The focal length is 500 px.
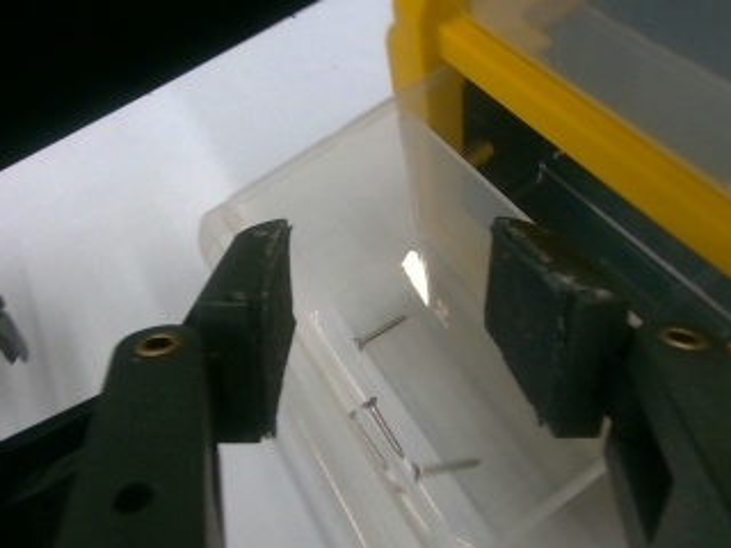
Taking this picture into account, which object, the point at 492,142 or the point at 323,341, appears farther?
the point at 323,341

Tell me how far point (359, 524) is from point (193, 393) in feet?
0.514

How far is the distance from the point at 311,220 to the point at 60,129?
1.079 ft

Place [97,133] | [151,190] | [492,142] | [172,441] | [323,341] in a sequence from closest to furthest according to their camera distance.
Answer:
[172,441] → [492,142] → [323,341] → [151,190] → [97,133]

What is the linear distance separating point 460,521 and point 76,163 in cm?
32.3

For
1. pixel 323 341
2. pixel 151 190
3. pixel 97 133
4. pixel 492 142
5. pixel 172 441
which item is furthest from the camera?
pixel 97 133

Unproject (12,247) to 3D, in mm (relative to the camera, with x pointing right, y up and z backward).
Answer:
(-221, 16, -304)

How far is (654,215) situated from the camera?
4.54 inches

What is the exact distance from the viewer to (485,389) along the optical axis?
21.2cm

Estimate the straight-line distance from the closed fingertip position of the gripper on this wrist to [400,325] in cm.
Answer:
12.3

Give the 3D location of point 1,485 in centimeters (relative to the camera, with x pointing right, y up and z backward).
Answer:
(-4.5, -2.6, -6.0)

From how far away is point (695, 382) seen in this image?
6.5 cm

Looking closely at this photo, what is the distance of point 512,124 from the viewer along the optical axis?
8.12 inches

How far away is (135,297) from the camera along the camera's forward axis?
0.881ft

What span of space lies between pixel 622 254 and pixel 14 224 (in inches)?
13.85

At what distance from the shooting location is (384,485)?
200mm

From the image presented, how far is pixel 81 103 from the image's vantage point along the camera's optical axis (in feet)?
1.272

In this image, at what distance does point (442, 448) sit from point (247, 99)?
258 millimetres

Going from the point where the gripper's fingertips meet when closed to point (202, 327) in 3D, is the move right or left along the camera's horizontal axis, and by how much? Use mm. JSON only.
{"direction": "left", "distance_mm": 32}

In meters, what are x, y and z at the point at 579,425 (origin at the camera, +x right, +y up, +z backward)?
(0.036, -0.026, -0.084)

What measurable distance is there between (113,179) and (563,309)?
31.7 cm

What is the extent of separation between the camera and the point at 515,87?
134 millimetres

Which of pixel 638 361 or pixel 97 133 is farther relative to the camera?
pixel 97 133

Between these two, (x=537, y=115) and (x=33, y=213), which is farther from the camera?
(x=33, y=213)

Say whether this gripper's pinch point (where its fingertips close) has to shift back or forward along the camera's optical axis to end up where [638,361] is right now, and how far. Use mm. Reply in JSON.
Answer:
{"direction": "back", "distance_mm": 39}

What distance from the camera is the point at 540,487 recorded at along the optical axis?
189mm

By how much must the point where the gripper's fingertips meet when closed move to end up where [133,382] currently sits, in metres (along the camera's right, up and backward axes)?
(-0.037, -0.006, 0.048)
